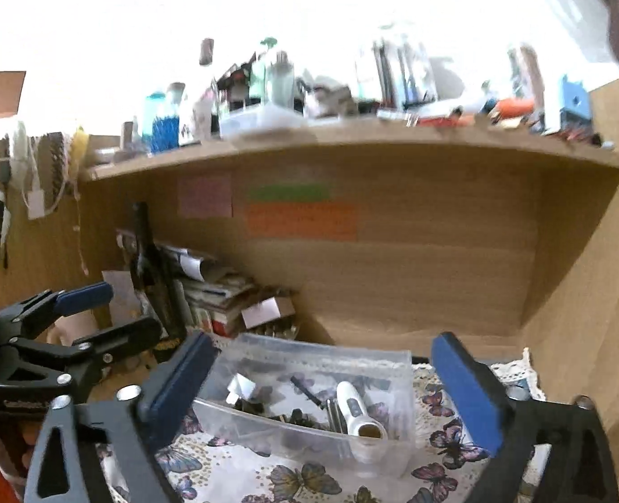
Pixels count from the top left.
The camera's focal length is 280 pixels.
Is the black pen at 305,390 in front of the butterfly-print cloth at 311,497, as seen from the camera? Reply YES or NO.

NO

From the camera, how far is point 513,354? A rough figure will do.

37 cm

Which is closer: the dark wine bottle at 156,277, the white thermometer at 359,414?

The white thermometer

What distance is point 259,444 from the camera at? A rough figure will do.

24 cm

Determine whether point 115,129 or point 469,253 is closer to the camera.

Point 469,253

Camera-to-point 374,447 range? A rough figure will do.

20 cm

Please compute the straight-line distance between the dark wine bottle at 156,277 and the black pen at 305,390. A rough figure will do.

27 cm

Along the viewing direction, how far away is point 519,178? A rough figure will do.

32 cm

